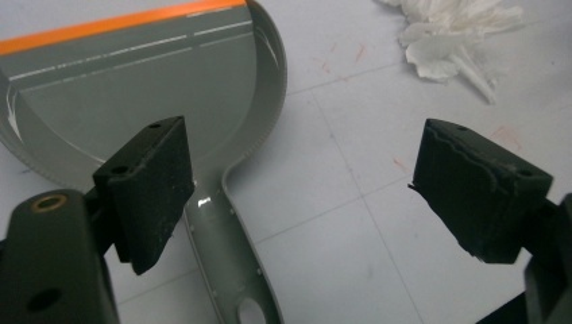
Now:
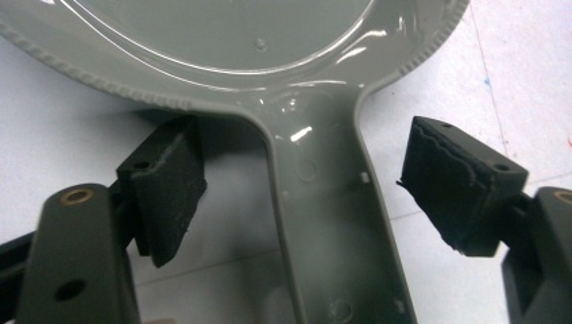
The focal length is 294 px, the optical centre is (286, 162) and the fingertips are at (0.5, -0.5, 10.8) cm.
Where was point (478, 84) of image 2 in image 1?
[326, 139]
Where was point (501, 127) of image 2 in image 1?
[346, 161]
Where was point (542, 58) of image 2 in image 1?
[366, 114]
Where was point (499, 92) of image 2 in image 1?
[341, 140]
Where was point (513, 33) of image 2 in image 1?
[344, 103]
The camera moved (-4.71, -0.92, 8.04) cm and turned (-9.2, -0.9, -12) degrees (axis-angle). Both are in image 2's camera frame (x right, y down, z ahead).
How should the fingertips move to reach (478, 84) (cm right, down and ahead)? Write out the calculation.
Same point in image 1: (326, 139)
Lens distortion: small
With the camera's turn undone = (326, 139) rotated by (9.2, 0.9, 12) degrees = (341, 100)
Shift in x = 341 − 478 = -137 px
Pixels from centre = 341 − 286 = 55 px
Depth = (focal length × move right − pixels from centre × move ahead) / shift = (294 × (-4.71) − 55 × 8.04) / (-137) = (-1384.74 − 442.2) / (-137) = -1826.94 / (-137) = 13.3 cm
Right of the camera = (x − centre x) × depth / focal length = (478 − 286) × 13.3 / 294 = 8.7 cm
Down from the camera = (y − centre y) × depth / focal length = (84 − 162) × 13.3 / 294 = -3.5 cm
From the fingertips = (right, down, depth) − fingertips = (8.7, -3.5, 13.3) − (0.5, -0.5, 10.8) = (8.2, -3.0, 2.5) cm
Is that point where the fingertips would close? no
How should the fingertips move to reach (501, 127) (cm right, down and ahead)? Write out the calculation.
Same point in image 1: (346, 161)
Lens distortion: small
With the camera's turn undone = (346, 161) rotated by (9.2, 0.9, 12) degrees = (355, 127)
Shift in x = 355 − 501 = -146 px
Pixels from centre = 355 − 286 = 69 px
Depth = (focal length × move right − pixels from centre × move ahead) / shift = (294 × (-4.71) − 69 × 8.04) / (-146) = (-1384.74 − 554.76) / (-146) = -1939.5 / (-146) = 13.3 cm
Right of the camera = (x − centre x) × depth / focal length = (501 − 286) × 13.3 / 294 = 9.7 cm
Down from the camera = (y − centre y) × depth / focal length = (127 − 162) × 13.3 / 294 = -1.6 cm
From the fingertips = (right, down, depth) − fingertips = (9.7, -1.6, 13.3) − (0.5, -0.5, 10.8) = (9.2, -1.1, 2.5) cm
Is that point where the fingertips would close? no
